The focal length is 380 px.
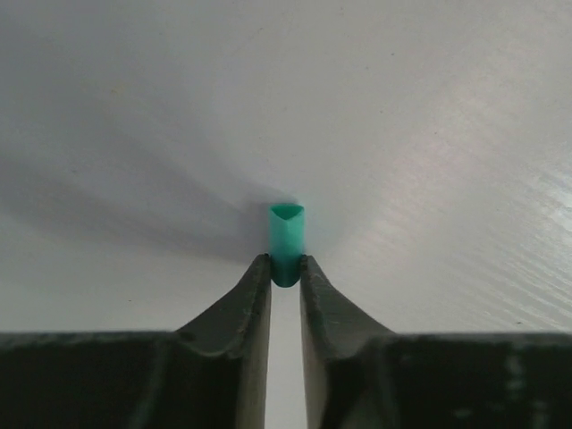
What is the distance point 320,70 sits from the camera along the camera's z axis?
11.8cm

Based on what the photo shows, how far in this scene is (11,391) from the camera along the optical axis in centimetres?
3.2

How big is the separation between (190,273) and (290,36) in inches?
3.87

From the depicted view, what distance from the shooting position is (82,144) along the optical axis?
13.5 cm

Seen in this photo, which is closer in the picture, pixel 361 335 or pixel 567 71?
pixel 361 335

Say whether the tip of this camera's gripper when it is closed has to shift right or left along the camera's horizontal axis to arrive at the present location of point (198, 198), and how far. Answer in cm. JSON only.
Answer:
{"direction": "left", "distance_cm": 3.2}

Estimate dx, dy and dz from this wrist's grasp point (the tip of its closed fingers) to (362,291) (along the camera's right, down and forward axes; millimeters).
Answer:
(31, 13, 7)

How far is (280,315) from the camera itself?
16.6 cm

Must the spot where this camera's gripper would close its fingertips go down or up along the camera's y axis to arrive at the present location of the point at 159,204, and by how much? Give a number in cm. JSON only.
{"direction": "up", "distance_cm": 2.2}

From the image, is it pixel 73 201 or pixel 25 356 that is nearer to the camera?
pixel 25 356

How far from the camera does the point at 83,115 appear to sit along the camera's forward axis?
5.13 inches

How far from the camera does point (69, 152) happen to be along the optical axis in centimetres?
13.7

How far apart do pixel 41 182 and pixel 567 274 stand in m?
0.203

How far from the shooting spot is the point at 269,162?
133 millimetres

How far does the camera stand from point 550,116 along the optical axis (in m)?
0.119

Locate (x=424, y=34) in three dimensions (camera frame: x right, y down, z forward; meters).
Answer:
(0.040, -0.052, 0.111)

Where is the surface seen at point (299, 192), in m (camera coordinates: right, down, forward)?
(0.005, -0.008, 0.138)

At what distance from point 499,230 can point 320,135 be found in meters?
0.075

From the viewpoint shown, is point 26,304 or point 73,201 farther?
point 26,304

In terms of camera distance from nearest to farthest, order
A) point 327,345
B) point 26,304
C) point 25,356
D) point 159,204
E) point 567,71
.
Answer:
point 25,356, point 327,345, point 567,71, point 159,204, point 26,304

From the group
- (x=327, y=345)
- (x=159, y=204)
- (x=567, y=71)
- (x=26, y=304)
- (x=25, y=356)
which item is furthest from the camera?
(x=26, y=304)

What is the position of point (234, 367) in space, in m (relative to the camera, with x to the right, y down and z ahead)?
(-0.007, 0.021, 0.052)

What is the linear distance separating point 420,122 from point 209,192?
0.250ft

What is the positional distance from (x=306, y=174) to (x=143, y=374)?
0.352 feet

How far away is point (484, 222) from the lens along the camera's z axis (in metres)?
0.138

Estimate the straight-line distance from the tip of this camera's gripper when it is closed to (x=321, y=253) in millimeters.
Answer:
14

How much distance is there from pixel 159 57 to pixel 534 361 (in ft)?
0.402
